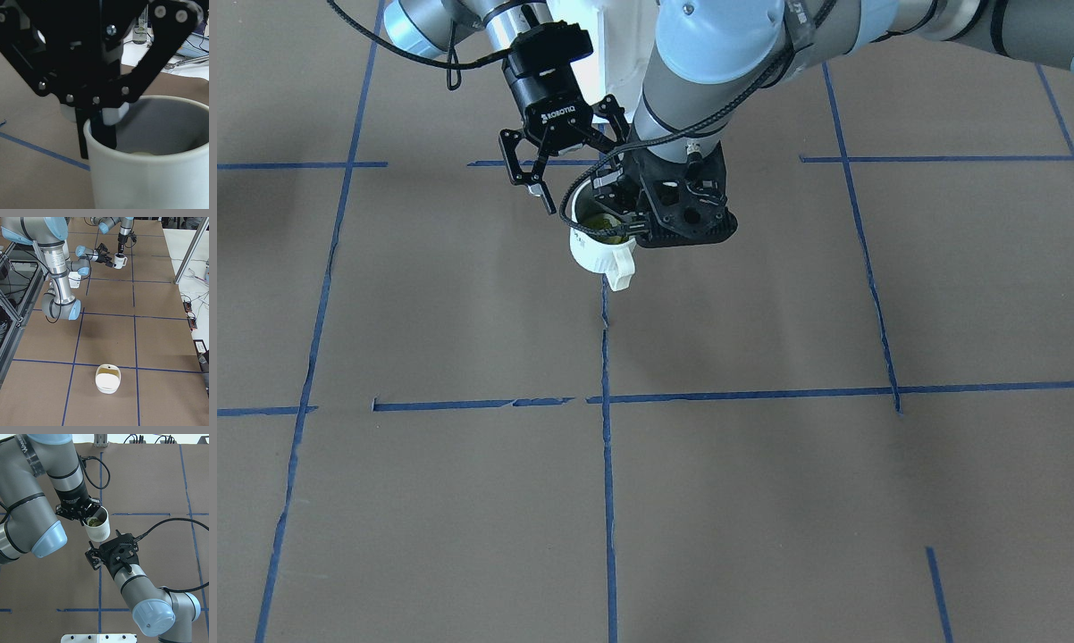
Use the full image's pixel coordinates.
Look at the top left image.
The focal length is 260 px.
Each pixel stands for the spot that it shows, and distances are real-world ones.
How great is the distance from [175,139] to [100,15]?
11.2 centimetres

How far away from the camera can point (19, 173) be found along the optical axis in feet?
1.50

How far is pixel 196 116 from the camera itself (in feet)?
0.60

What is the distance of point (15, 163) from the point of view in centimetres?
47.7

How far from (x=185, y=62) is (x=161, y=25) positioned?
89.6 cm

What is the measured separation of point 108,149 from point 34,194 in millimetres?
305

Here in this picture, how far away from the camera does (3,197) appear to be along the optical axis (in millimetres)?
417

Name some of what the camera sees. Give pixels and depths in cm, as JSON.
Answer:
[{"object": "cup", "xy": [155, 178], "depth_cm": 14.7}]

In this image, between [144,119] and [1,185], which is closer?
[144,119]

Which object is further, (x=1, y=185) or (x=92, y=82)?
(x=1, y=185)

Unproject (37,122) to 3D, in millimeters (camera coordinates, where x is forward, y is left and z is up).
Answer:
(572, 140, -38)

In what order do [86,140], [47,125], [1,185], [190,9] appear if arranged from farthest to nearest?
[47,125], [1,185], [86,140], [190,9]

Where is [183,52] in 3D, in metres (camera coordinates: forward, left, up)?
(1.043, -0.323, 0.215)

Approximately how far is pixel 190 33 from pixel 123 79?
0.159 feet

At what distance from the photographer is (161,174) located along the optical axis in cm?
14.6

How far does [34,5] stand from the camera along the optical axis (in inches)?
6.05

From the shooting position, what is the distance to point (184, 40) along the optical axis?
0.434 ft

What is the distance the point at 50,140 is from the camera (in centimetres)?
52.2
